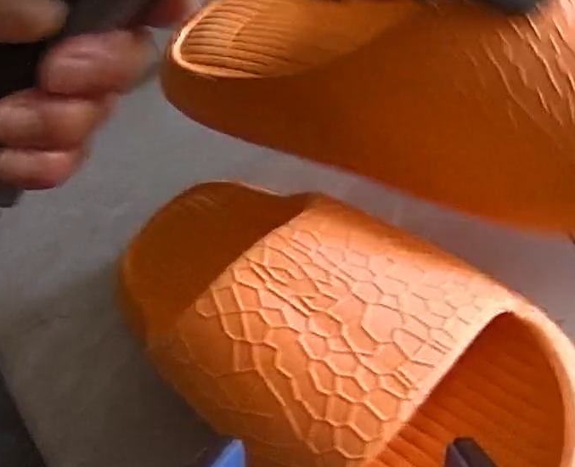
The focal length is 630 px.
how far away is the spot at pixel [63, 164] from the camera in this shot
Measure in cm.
20.4 cm
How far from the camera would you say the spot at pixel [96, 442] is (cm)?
27.1 cm
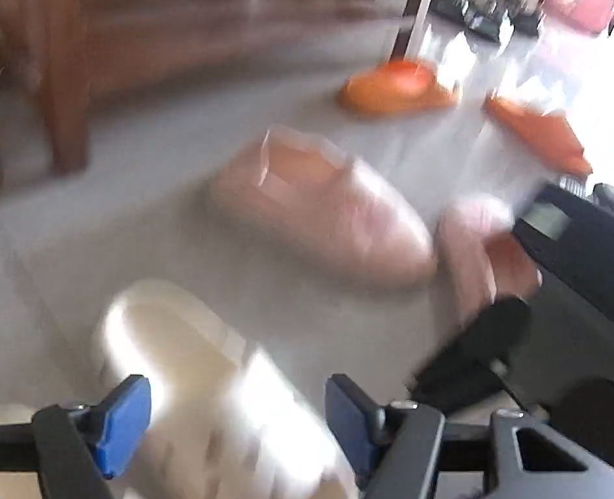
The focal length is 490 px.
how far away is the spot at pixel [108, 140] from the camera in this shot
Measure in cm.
53.0 cm
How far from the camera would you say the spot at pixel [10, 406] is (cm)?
28.5 cm
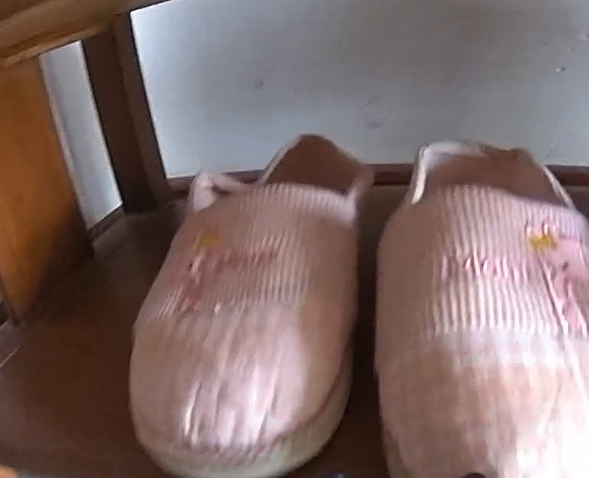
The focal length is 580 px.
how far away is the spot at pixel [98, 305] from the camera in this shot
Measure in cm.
34.7 cm
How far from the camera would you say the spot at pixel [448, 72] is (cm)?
46.7 cm
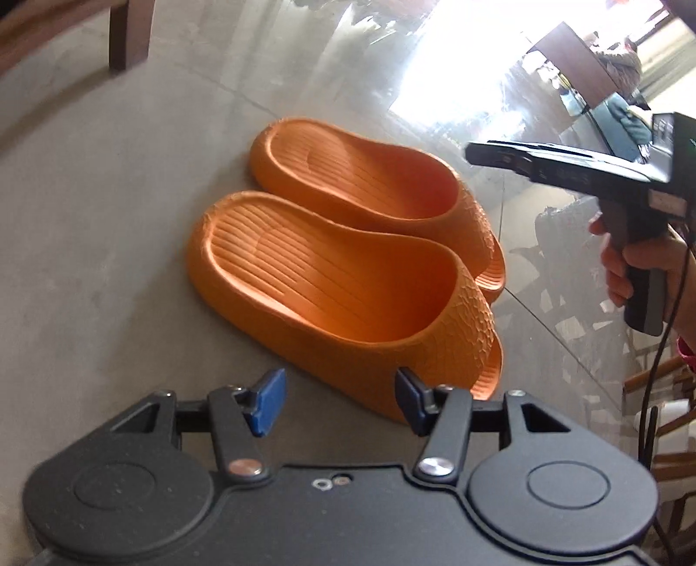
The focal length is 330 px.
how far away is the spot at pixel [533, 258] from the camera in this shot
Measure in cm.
33.1 cm
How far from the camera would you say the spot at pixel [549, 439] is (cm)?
6.5 cm
